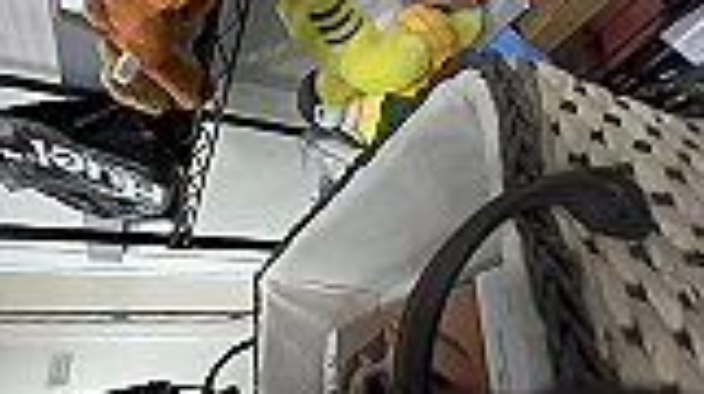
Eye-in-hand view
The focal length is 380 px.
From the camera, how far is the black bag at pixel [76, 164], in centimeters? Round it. 49
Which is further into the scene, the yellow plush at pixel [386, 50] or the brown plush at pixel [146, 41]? yellow plush
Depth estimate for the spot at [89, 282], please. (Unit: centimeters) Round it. 219
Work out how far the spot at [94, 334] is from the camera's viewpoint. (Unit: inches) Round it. 93
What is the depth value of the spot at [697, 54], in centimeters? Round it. 50
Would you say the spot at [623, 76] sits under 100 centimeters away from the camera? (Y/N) Y.
